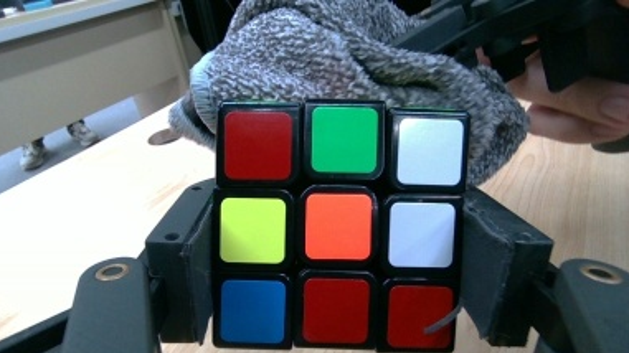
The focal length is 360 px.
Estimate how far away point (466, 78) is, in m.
0.12
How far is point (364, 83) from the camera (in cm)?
12.4
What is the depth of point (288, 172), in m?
0.09
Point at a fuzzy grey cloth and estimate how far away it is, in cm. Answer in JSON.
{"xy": [302, 50], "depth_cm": 12.3}
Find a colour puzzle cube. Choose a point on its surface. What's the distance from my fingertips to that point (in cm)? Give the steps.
Where the fingertips would meet: at (322, 221), depth ≈ 11.4 cm
Colour puzzle cube: at (337, 208), depth ≈ 8.6 cm
Forward = object depth − fingertip depth = 8.6 − 11.4 = -2.8 cm
Right of the fingertips ≈ 0.1 cm
Down from the fingertips ≈ -0.5 cm
Total distance = √(forward² + right² + down²) = √((-2.8)² + 0.1² + (-0.5)²) = 2.8 cm
